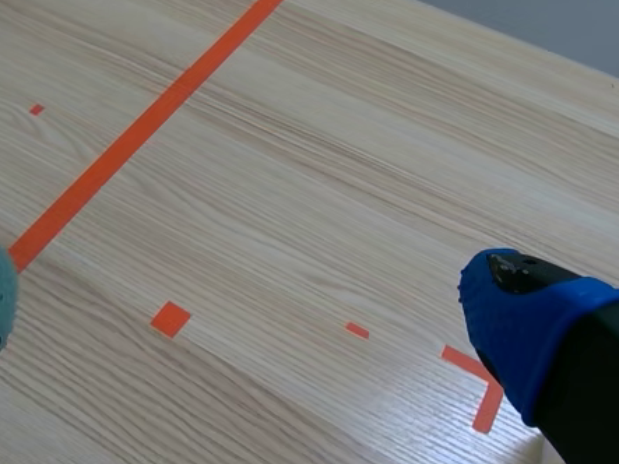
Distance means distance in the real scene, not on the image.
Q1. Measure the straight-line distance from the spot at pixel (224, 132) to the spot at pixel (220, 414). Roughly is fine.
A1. 217 millimeters

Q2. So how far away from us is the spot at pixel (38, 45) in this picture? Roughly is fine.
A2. 464 millimeters

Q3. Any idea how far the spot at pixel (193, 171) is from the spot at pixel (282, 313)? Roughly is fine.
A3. 131 millimeters

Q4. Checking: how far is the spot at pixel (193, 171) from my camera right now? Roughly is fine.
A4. 407 millimeters

